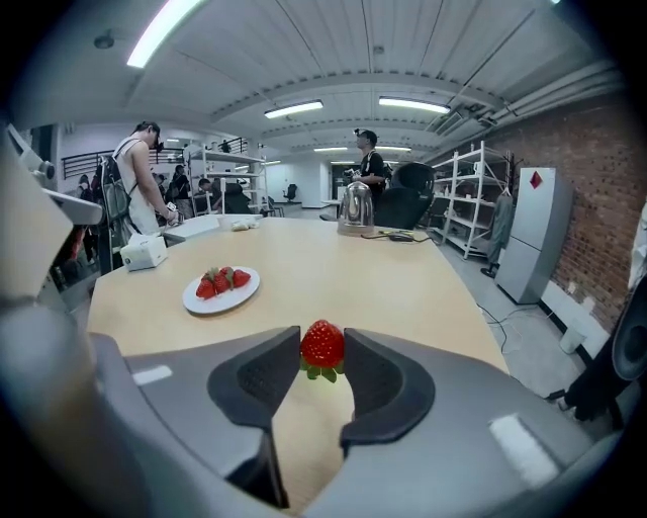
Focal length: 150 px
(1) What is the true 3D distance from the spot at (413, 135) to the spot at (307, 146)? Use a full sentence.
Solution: The distance from the spot at (413, 135) to the spot at (307, 146) is 3396 millimeters.
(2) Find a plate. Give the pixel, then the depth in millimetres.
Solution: (197, 300), 215 millimeters
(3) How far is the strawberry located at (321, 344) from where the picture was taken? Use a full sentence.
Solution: In camera coordinates, the strawberry located at (321, 344) has a depth of 97 millimeters.
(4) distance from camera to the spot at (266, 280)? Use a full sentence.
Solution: The distance between the camera and the spot at (266, 280) comes out to 300 millimeters.
